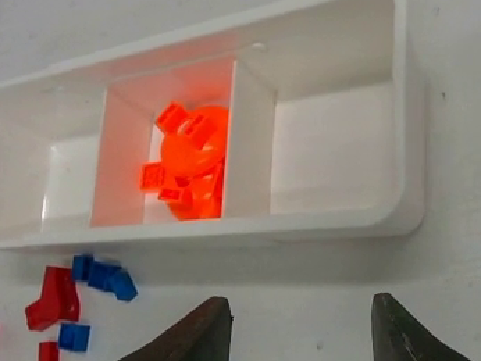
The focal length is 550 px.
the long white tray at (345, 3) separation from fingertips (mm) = 131
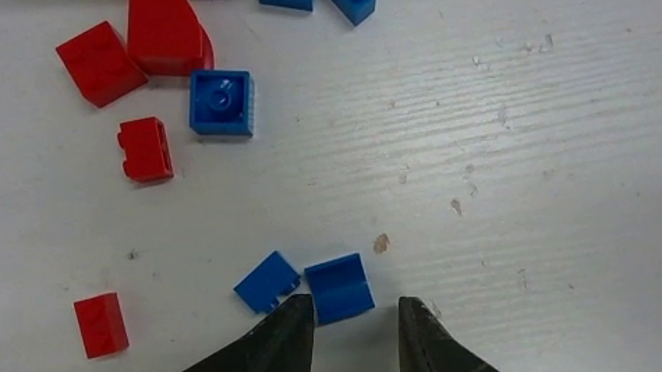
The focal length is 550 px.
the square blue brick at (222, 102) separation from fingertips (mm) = 68
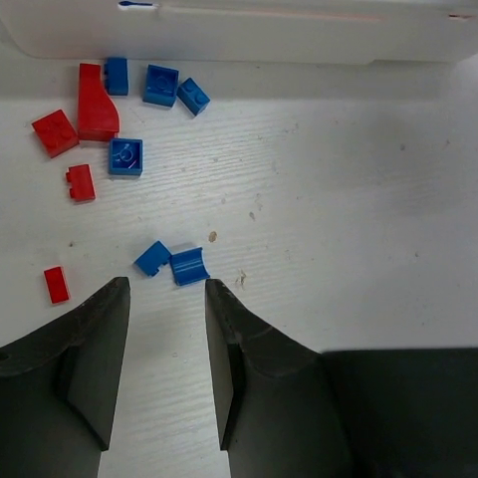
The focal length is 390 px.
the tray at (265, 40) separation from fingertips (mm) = 128
